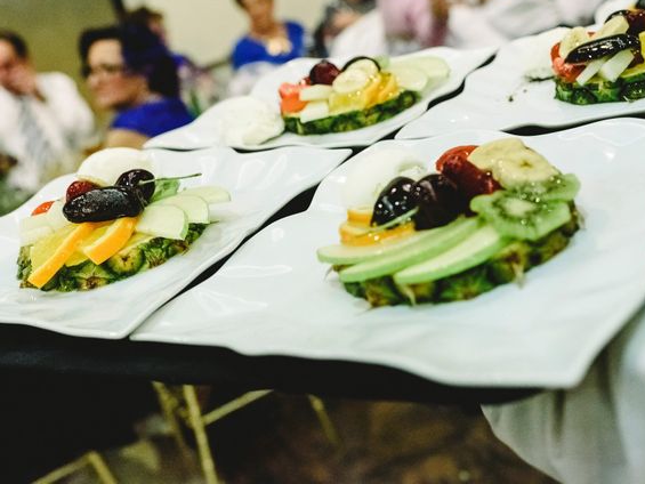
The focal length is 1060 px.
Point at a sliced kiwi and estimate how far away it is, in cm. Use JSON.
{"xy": [521, 215], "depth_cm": 47.9}
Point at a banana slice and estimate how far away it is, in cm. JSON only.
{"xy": [512, 162], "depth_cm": 51.5}
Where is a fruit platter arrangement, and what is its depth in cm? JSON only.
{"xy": [452, 223], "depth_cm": 50.0}
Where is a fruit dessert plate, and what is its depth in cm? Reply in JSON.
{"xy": [457, 329], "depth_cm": 44.5}
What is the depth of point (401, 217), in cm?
50.0
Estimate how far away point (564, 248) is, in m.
0.485
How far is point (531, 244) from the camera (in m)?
0.472
